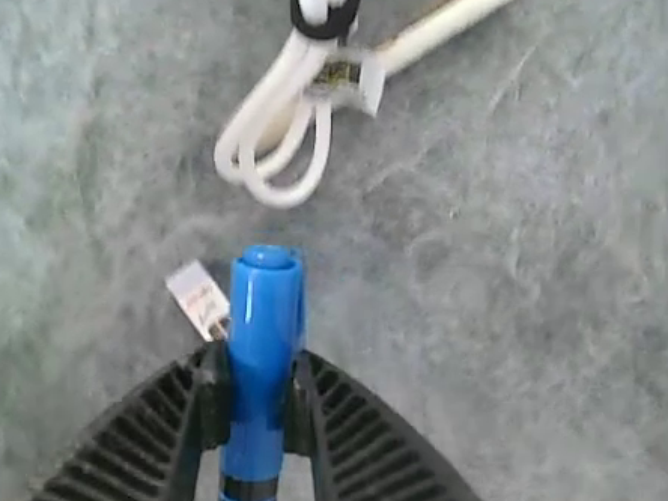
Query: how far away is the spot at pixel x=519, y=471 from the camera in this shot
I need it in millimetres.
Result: 276 millimetres
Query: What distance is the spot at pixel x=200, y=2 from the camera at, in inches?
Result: 10.9 inches
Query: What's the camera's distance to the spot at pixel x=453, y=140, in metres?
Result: 0.278 metres
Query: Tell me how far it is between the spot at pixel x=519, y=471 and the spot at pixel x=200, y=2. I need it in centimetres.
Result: 23.0 centimetres
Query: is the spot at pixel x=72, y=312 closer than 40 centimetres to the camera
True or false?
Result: true
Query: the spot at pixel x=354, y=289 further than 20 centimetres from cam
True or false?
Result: true
